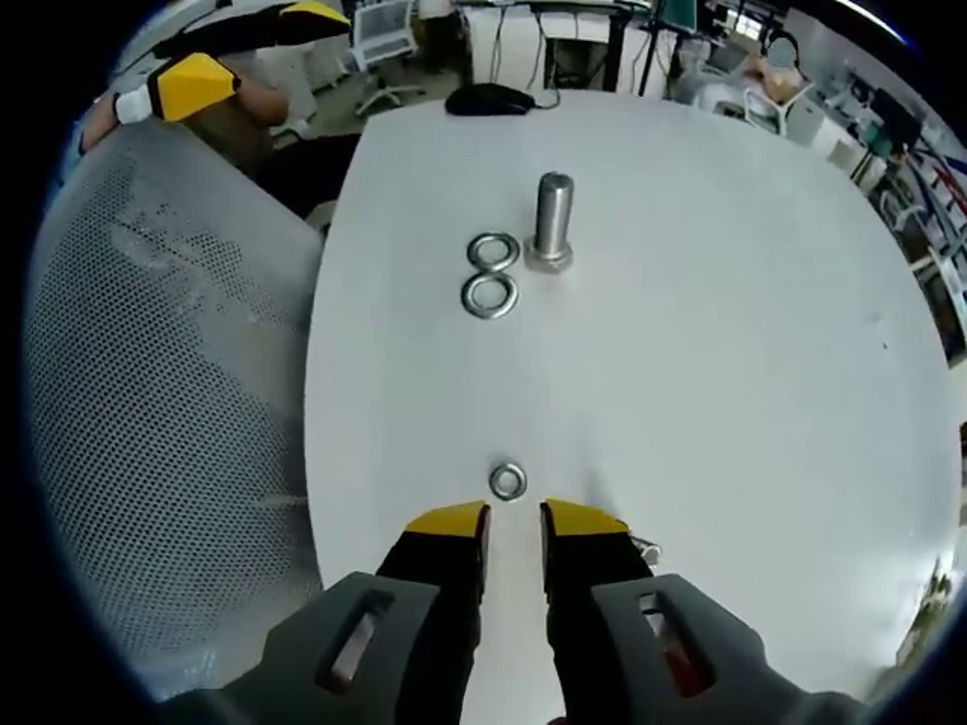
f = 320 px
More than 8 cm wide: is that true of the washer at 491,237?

No

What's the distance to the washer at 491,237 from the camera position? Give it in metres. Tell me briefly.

The camera is separated from the washer at 491,237 by 0.220 m.

